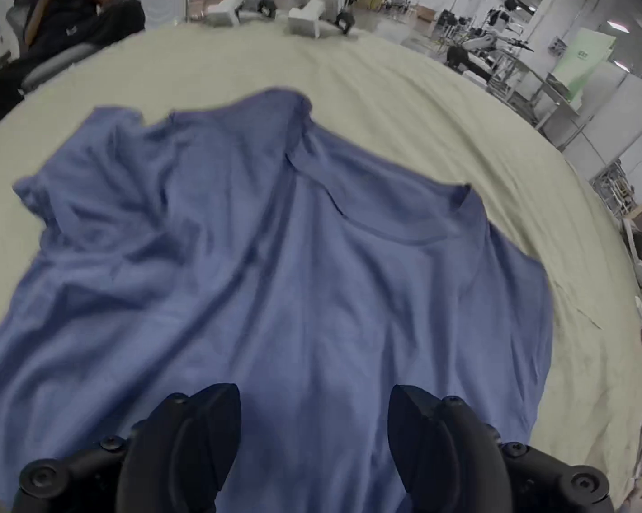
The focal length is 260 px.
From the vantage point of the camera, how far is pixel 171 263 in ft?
0.45

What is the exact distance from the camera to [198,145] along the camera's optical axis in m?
0.18

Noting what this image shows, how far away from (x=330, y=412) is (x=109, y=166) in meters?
0.24

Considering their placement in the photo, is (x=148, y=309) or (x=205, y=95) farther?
(x=205, y=95)

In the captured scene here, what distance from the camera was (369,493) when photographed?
0.328ft

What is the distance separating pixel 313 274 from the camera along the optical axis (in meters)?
0.16

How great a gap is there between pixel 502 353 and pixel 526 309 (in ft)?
0.19

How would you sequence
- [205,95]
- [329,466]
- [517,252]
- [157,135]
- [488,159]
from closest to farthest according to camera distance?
[329,466] < [157,135] < [517,252] < [205,95] < [488,159]

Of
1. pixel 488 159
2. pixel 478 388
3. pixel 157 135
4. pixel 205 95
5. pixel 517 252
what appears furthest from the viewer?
pixel 488 159

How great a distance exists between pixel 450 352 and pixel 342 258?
96mm

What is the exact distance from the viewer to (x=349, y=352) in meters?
0.14

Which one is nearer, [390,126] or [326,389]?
[326,389]

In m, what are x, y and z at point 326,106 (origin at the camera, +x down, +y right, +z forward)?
(-0.174, 0.007, 0.266)

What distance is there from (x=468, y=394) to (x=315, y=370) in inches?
4.32

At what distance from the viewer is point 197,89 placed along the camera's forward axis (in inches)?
9.71

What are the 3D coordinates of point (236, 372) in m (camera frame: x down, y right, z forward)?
(0.060, -0.044, 0.119)

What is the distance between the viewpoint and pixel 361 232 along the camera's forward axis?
0.18m

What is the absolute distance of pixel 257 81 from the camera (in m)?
0.27

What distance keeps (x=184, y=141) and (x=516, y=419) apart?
0.35m

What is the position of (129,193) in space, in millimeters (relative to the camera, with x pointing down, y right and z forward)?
(-48, -138, 150)

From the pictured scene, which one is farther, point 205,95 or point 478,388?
point 205,95

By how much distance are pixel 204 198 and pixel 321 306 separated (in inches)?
4.15

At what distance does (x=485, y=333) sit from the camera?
16.6 centimetres
